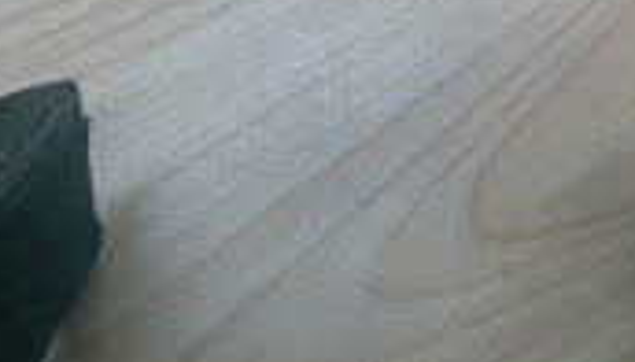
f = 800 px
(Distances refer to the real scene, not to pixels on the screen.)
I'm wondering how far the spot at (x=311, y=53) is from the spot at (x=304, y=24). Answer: roughly 0.5 cm
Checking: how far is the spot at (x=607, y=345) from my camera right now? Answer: roughly 9.9 cm
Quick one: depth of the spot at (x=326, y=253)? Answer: roughly 10.5 cm
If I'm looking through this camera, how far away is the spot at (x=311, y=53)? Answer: roughly 11.6 cm
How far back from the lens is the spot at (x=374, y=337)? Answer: roughly 10.0 cm
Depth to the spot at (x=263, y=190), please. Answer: roughly 10.8 cm
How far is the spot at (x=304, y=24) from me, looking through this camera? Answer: roughly 11.8 cm
